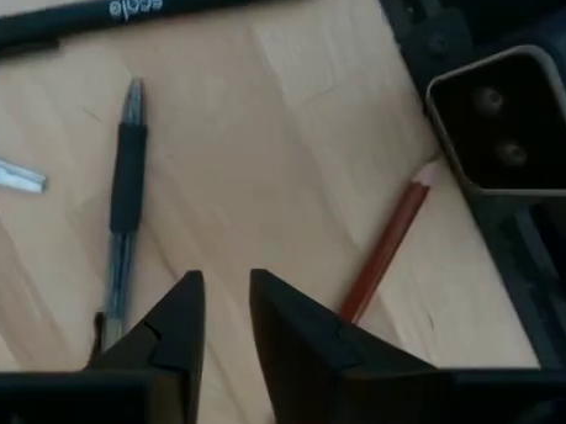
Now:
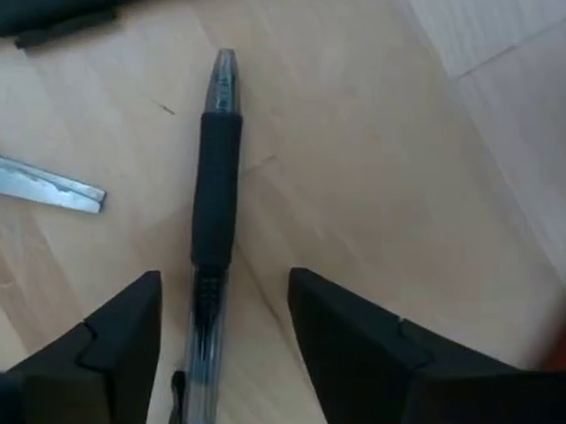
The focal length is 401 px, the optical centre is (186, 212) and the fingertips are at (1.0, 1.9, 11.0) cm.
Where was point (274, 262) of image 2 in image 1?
[170, 230]
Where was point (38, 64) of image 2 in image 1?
out of view
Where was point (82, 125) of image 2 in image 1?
[27, 126]
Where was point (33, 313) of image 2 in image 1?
out of view
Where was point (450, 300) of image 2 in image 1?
[285, 259]
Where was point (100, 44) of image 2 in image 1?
[43, 65]
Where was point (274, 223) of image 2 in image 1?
[170, 202]
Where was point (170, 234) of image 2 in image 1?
[94, 209]
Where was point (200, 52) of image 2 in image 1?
[119, 77]
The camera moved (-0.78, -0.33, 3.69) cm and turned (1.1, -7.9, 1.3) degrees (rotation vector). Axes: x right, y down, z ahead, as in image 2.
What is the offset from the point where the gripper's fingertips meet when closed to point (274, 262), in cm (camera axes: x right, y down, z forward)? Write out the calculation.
Same point in image 1: (170, 230)
Lens distortion: small
Without the rotation = (170, 230) rotated by (-1.1, 7.9, -1.3) degrees = (226, 238)
Disparity in x = 226 - 274 = -48 px
Pixels from centre = 226 - 186 = 40 px
Depth = (focal length * move right - pixels from centre * move ahead) / disparity = (401 * (-0.78) - 40 * 3.69) / (-48) = (-312.78 - 147.6) / (-48) = -460.38 / (-48) = 9.6 cm
Right of the camera = (x - centre x) * depth / focal length = (274 - 186) * 9.6 / 401 = 2.1 cm
Down from the camera = (y - centre y) * depth / focal length = (262 - 212) * 9.6 / 401 = 1.2 cm
Offset = (right, down, depth) - fingertips = (2.1, 1.2, 9.6) - (1.0, 1.9, 11.0) = (1.1, -0.7, -1.4) cm
If I closed now, would that point be between the fingertips? maybe
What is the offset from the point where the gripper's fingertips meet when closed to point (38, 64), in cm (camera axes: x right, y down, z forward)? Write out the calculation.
Same point in image 1: out of view, so can't triangulate
Estimated depth ~ 9.7 cm
Right of the camera = (x - centre x) * depth / focal length = (38 - 186) * 9.7 / 401 = -3.6 cm
Down from the camera = (y - centre y) * depth / focal length = (64 - 212) * 9.7 / 401 = -3.6 cm
Offset = (right, down, depth) - fingertips = (-3.6, -3.6, 9.7) - (1.0, 1.9, 11.0) = (-4.6, -5.5, -1.3) cm
If I closed now, would that point be between the fingertips? no
